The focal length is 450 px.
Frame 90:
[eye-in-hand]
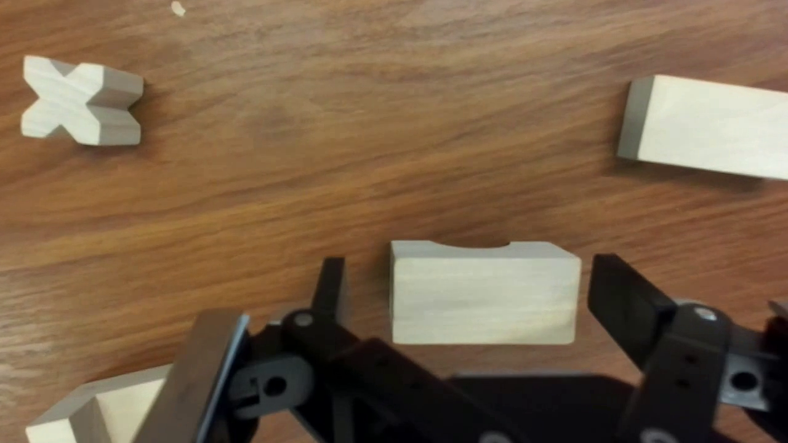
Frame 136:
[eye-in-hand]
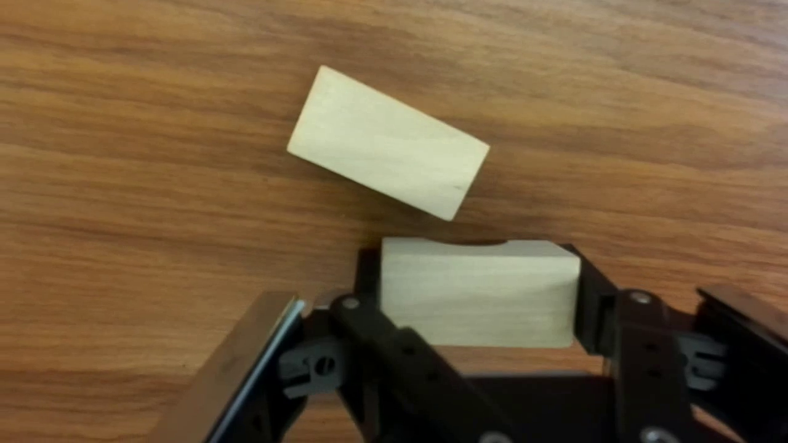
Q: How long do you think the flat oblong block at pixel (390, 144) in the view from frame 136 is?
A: The longest visible dimension of the flat oblong block at pixel (390, 144) in the view from frame 136 is 6.2 centimetres.
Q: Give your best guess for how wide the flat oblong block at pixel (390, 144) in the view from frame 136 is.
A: Edge to edge, the flat oblong block at pixel (390, 144) in the view from frame 136 spans 3.0 centimetres.
